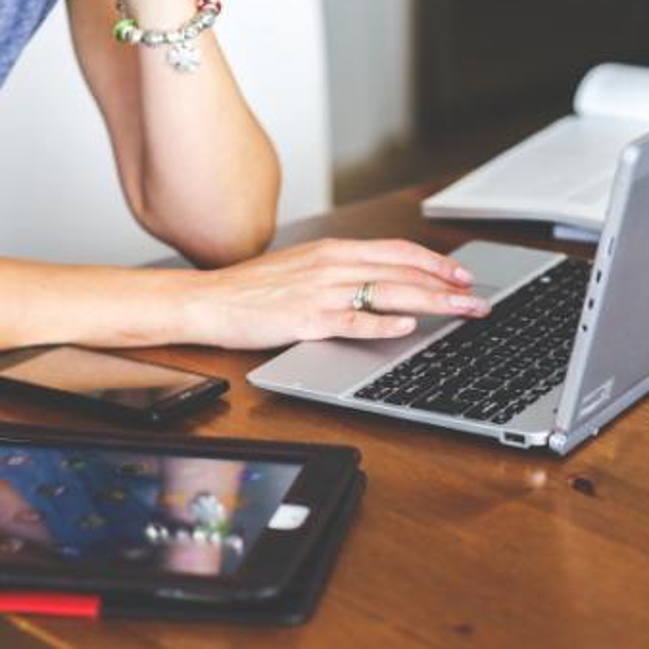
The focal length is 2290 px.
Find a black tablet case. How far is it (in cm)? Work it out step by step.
Pixel: (252, 609)
Opposite edges: (102, 617), (348, 528)
Size in the image = √((348 − 102)² + (617 − 528)²) = 262 px
Real size ≈ 10.5 cm
Depth = focal length × real size ÷ size in the image = 2290 × 10.5 ÷ 262 = 91.8 cm
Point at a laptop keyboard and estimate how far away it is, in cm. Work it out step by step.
Pixel: (496, 354)
Opposite edges: (361, 398), (584, 298)
Size in the image = √((584 − 361)² + (398 − 298)²) = 244 px
Real size ≈ 11.9 cm
Depth = focal length × real size ÷ size in the image = 2290 × 11.9 ÷ 244 = 111.7 cm
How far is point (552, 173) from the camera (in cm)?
138.2
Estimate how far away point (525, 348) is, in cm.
112.8
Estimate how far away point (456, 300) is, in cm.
115.9
